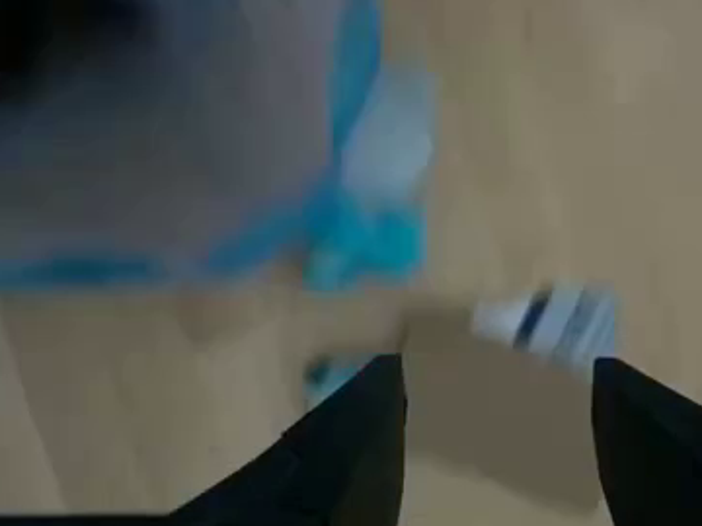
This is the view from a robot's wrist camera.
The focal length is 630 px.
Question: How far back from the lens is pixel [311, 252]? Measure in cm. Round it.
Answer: 34

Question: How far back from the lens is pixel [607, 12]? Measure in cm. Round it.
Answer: 35

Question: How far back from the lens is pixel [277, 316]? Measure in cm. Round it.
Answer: 34

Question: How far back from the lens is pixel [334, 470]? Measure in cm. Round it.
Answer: 7

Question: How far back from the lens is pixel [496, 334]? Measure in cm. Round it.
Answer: 34

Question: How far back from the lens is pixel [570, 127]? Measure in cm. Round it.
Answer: 34

